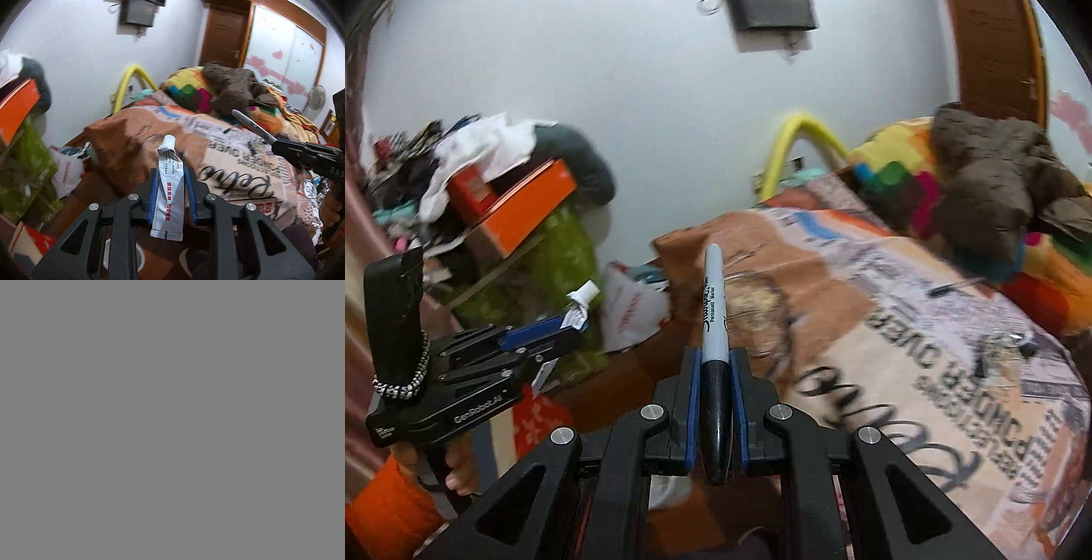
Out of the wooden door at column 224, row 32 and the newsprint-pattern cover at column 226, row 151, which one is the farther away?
The wooden door.
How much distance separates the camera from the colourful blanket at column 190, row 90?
81.1 centimetres.
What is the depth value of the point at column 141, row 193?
8.4 centimetres.
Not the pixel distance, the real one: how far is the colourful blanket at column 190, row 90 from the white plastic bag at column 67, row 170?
93.5 centimetres.
